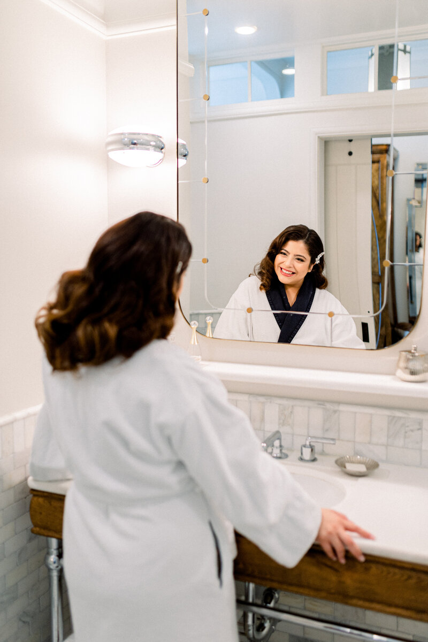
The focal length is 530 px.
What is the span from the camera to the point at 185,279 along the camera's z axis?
5.88 ft

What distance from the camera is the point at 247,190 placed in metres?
1.64

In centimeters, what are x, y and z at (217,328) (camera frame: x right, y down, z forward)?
(1, 3, 175)

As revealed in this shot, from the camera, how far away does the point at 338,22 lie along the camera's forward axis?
147cm

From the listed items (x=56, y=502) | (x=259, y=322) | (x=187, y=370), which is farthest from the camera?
(x=259, y=322)

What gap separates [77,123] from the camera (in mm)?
1780

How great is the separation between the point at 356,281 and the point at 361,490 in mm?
573

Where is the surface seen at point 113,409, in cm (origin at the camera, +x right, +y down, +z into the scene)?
(-18, 16, 93)

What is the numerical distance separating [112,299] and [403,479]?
3.28 feet

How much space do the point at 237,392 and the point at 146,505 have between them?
2.60 feet

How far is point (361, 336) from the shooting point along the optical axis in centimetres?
155

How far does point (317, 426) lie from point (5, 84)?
1.34m

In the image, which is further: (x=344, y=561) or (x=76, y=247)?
(x=76, y=247)

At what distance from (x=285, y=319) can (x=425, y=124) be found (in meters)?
0.66

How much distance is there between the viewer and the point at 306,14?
1.51 m

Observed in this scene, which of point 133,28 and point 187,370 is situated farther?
point 133,28

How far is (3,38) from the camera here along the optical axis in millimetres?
1474

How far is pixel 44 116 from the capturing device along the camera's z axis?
1.64m

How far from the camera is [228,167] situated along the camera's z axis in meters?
1.66

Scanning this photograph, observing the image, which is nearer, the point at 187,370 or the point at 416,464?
the point at 187,370

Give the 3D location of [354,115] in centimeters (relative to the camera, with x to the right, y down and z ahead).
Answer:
(39, -57, 146)

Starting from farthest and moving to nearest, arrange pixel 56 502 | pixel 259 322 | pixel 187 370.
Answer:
pixel 259 322 → pixel 56 502 → pixel 187 370

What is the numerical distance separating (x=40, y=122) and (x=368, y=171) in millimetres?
991
